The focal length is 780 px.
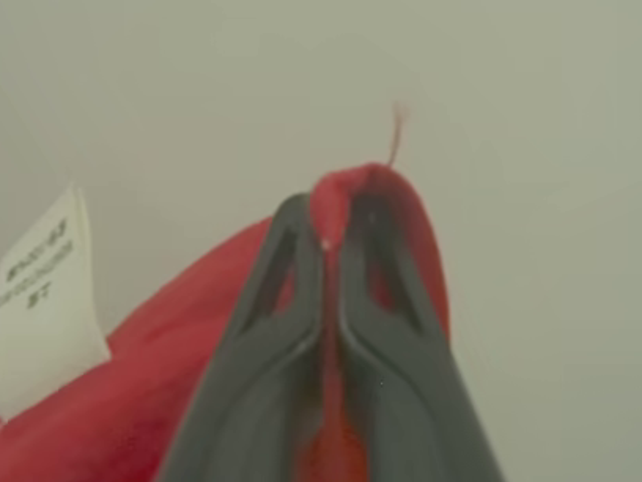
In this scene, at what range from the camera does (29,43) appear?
0.386m

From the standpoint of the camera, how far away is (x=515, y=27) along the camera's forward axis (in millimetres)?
357

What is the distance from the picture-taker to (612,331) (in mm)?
374

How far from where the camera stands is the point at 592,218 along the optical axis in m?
0.365

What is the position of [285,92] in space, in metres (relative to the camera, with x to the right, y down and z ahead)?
(-0.017, -0.073, 0.374)

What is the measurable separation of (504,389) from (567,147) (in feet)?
0.406

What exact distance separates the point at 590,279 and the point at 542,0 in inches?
5.35

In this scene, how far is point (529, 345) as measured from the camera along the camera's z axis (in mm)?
381

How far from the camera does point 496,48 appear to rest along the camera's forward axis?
1.179 ft

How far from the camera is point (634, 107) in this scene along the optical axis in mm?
355

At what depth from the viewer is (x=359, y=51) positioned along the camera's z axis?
368 millimetres

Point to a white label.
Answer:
[41,300]

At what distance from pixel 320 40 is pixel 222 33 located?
0.157 ft

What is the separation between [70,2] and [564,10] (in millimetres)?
240

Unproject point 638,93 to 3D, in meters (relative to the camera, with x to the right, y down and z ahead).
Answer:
(0.150, -0.070, 0.354)
